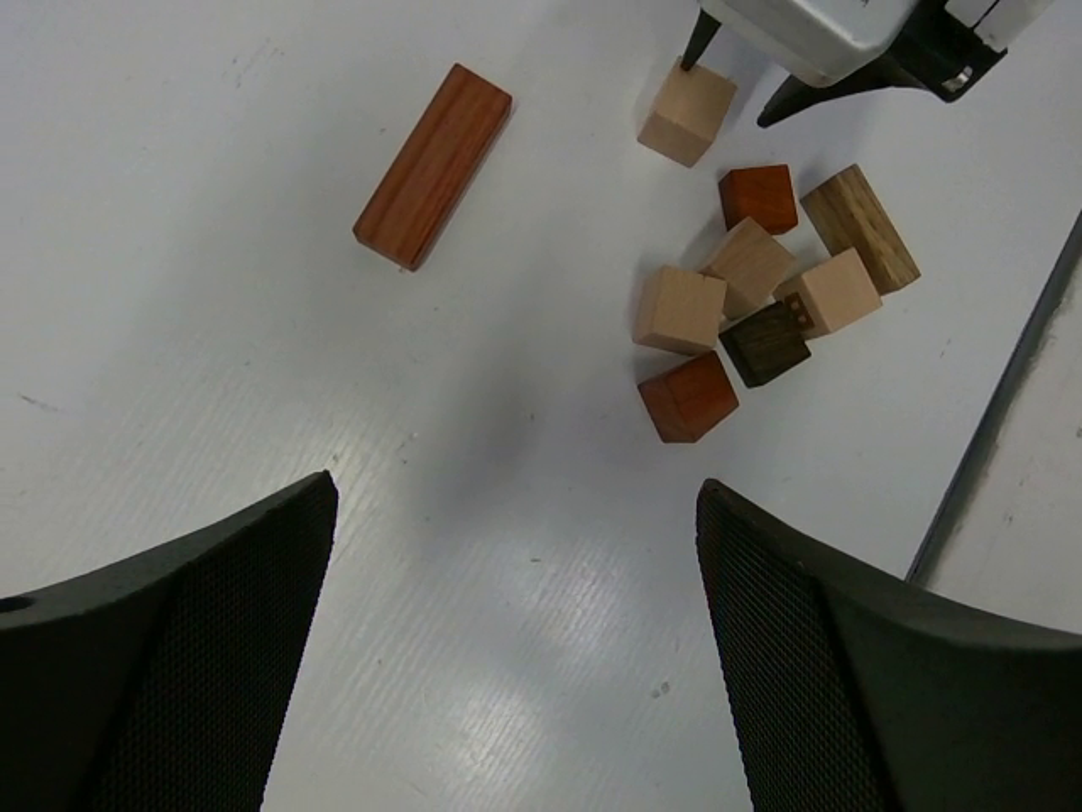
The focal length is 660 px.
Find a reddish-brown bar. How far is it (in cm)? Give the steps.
Position in the image: (431, 164)
Opposite edges: (382, 254), (486, 81)
Size in the image = sqrt((486 - 382)**2 + (254 - 81)**2) = 202 px
True size ~ 9.0 cm
Depth = focal length * true size / size in the image = 660 * 9.0 / 202 = 29.4 cm
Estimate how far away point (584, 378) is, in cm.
30.3
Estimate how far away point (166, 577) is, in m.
0.086
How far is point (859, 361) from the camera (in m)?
0.321
